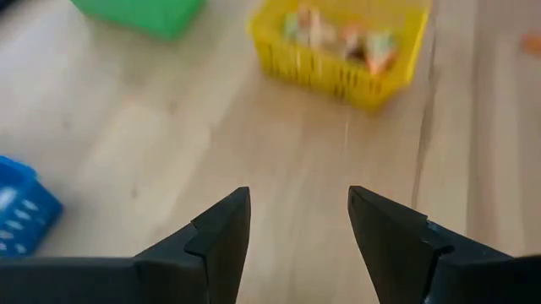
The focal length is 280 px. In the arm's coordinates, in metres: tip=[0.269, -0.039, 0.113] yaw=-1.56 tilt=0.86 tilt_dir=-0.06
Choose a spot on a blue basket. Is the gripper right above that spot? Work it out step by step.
Blue basket: pixel (30, 208)
Going straight down, the gripper lands at: (273, 252)
Gap right in the picture ≈ -0.169 m
Gap up in the picture ≈ 0.021 m
Picture right, in the arm's axes = (cos(yaw), sin(yaw)) = (cos(-1.56), sin(-1.56)) = (0.011, -1.000)
Picture up, in the arm's axes = (-sin(yaw), cos(yaw)) = (1.000, 0.011)
Move = gap right * picture right + gap up * picture up = -0.169 * (0.011, -1.000) + 0.021 * (1.000, 0.011) = (0.019, 0.169) m
Target = tip + move = (0.269, -0.039) + (0.019, 0.169) = (0.288, 0.130) m
Distance to move = sqrt(0.019^2 + 0.169^2) = 0.170 m
Lined up (within 0.02 m)? 0.170 >= 0.02, so no
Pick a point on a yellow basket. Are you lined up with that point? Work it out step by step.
Yellow basket: pixel (307, 67)
Going straight down, the gripper lands at: (273, 252)
Gap right in the picture ≈ 0.028 m
Gap up in the picture ≈ 0.160 m
Picture right, in the arm's axes = (cos(yaw), sin(yaw)) = (cos(-1.56), sin(-1.56)) = (0.011, -1.000)
Picture up, in the arm's axes = (-sin(yaw), cos(yaw)) = (1.000, 0.011)
Move = gap right * picture right + gap up * picture up = 0.028 * (0.011, -1.000) + 0.160 * (1.000, 0.011) = (0.160, -0.026) m
Target = tip + move = (0.269, -0.039) + (0.160, -0.026) = (0.429, -0.065) m
Distance to move = sqrt(0.160^2 + (-0.026)^2) = 0.162 m
Lined up (within 0.02 m)? 0.162 >= 0.02, so no
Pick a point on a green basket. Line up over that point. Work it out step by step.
Green basket: pixel (162, 17)
Going straight down, the gripper lands at: (273, 252)
Gap right in the picture ≈ -0.119 m
Gap up in the picture ≈ 0.224 m
Picture right, in the arm's axes = (cos(yaw), sin(yaw)) = (cos(-1.56), sin(-1.56)) = (0.011, -1.000)
Picture up, in the arm's axes = (-sin(yaw), cos(yaw)) = (1.000, 0.011)
Move = gap right * picture right + gap up * picture up = -0.119 * (0.011, -1.000) + 0.224 * (1.000, 0.011) = (0.223, 0.121) m
Target = tip + move = (0.269, -0.039) + (0.223, 0.121) = (0.492, 0.082) m
Distance to move = sqrt(0.223^2 + 0.121^2) = 0.254 m
Lined up before the move (within 0.02 m)? 0.254 >= 0.02, so no
